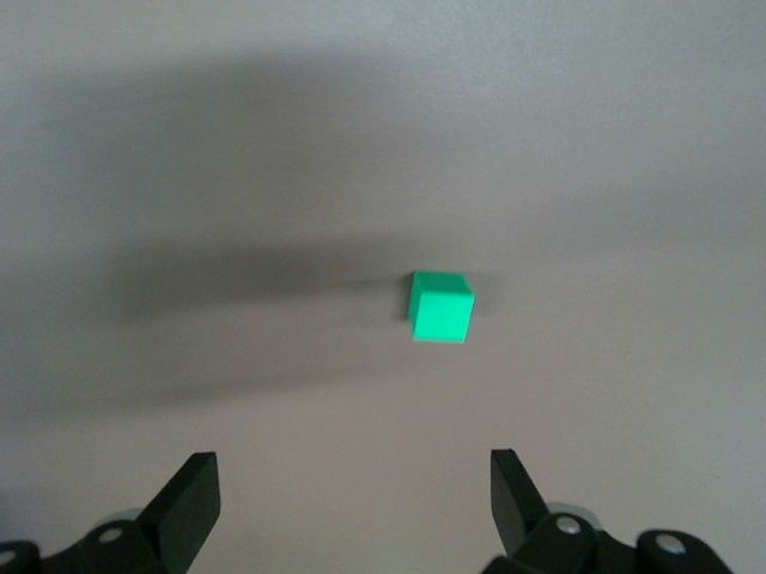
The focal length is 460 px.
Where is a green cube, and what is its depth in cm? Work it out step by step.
Position in the image: (441, 306)
Edge pixels: (438, 341), (443, 272)
Size in pixels = √((443 − 438)² + (341 − 272)²) = 69 px
True size ≈ 4.9 cm
Distance from the camera = focal length × true size ÷ size in pixels = 460 × 4.9 ÷ 69 = 32.7 cm
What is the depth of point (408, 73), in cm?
26.9
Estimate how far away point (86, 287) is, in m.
0.316
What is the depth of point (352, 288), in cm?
32.9
